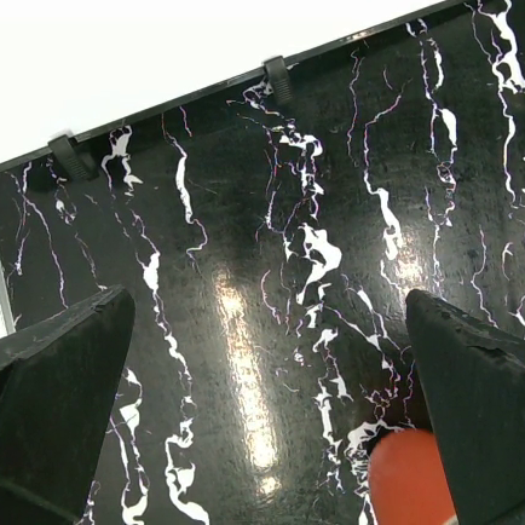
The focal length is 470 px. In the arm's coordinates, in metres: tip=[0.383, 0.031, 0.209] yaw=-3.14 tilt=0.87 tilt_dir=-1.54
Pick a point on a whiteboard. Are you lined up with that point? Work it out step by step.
Whiteboard: at (21, 46)
Where the gripper would land if it went straight down: (279, 265)
Offset right in the picture ≈ -0.149 m
Offset up in the picture ≈ 0.127 m
Picture right, in the arm's axes = (cos(yaw), sin(yaw)) = (cos(-3.14), sin(-3.14)) = (-1.000, -0.002)
Picture up, in the arm's axes = (-sin(yaw), cos(yaw)) = (0.002, -1.000)
Move = offset right × picture right + offset up × picture up = -0.149 × (-1.000, -0.002) + 0.127 × (0.002, -1.000) = (0.149, -0.127) m
Target = tip + move = (0.383, 0.031) + (0.149, -0.127) = (0.532, -0.096) m
Distance to move = √(0.149² + (-0.127)²) = 0.196 m
Lined up (within 0.02 m)? 0.196 ≥ 0.02, so no
